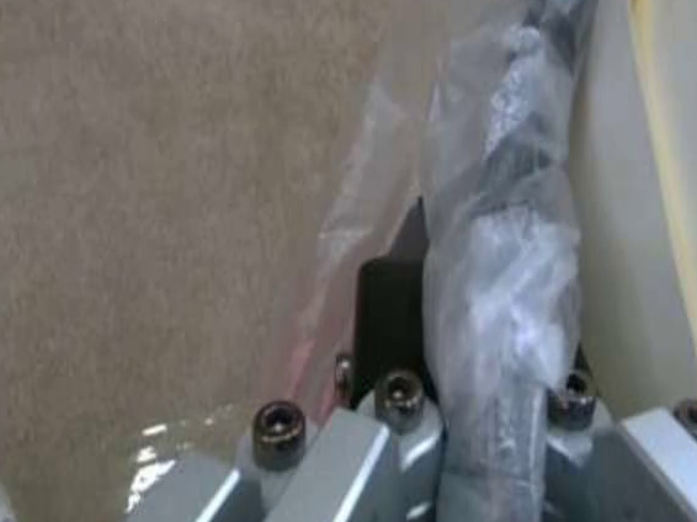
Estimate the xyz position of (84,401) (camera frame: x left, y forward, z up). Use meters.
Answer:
(0.189, 0.448, -0.076)

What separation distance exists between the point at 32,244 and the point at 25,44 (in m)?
0.142

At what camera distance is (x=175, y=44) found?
57.4 centimetres

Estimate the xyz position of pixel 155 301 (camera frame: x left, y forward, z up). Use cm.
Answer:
(15.1, 48.9, -2.3)

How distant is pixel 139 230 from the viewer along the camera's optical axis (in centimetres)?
50.2

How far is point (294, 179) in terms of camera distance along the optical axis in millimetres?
569

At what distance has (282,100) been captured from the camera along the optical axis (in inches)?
23.40

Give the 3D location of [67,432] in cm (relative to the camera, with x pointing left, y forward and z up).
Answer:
(19.6, 43.7, -9.0)

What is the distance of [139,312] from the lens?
0.481 metres

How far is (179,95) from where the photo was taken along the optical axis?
55.7cm

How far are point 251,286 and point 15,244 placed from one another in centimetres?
17.7

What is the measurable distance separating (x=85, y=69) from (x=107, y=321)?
176 mm

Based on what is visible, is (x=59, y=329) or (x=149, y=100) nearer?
(x=59, y=329)

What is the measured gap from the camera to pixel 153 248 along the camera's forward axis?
1.643 ft

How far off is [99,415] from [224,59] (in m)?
0.274

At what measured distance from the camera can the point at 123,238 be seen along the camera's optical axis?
1.629 feet

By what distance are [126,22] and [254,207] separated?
0.177 meters

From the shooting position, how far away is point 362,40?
0.662m

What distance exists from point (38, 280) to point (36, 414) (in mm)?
76
